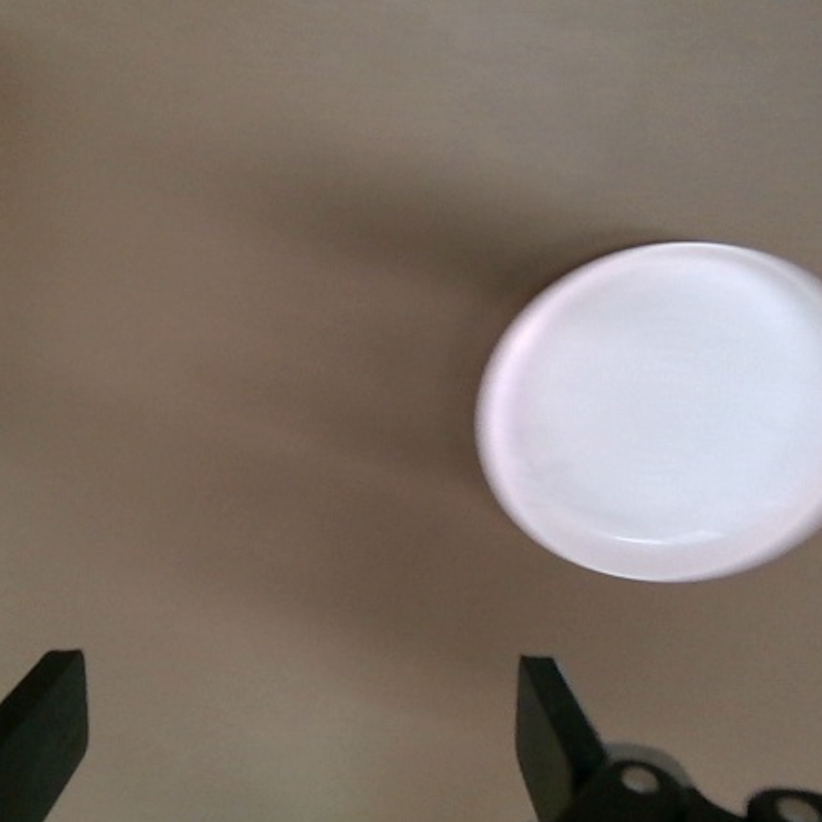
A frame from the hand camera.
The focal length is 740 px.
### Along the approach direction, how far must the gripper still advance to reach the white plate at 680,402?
21.9 centimeters

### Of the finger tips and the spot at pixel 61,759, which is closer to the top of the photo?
the finger tips

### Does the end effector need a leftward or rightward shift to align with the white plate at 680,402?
right

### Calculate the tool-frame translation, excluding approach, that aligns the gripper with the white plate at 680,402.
18.0 centimeters to the right, 3.6 centimeters up

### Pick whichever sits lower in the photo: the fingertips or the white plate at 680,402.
the fingertips

